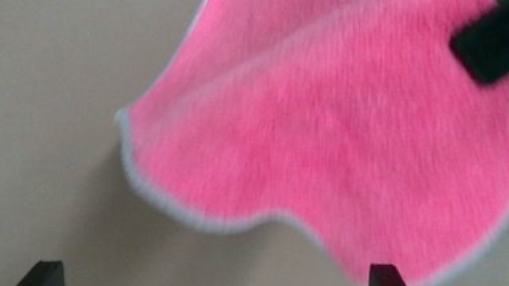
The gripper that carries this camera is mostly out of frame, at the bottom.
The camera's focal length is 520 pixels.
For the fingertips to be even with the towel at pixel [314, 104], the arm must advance 9.7 cm.
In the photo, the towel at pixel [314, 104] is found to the right of the gripper.
